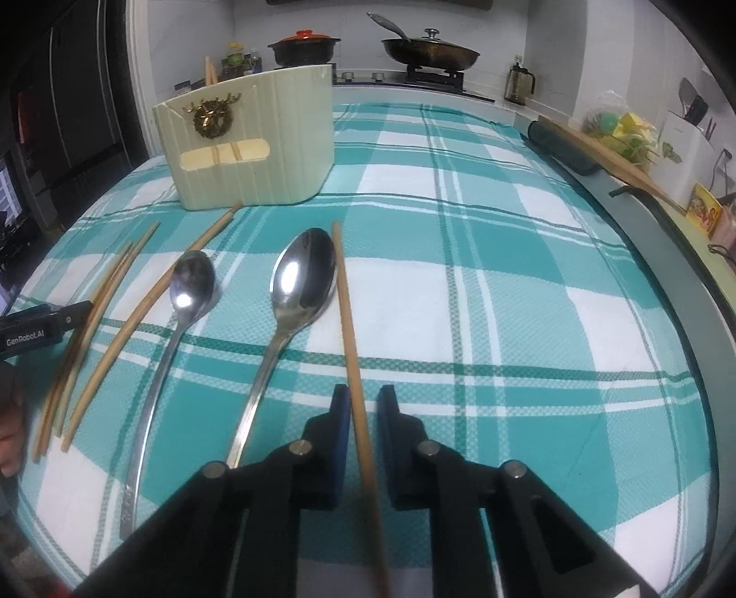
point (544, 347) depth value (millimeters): 144
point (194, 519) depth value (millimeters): 46
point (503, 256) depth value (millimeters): 195
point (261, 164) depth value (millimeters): 204
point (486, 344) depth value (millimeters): 147
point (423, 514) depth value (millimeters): 94
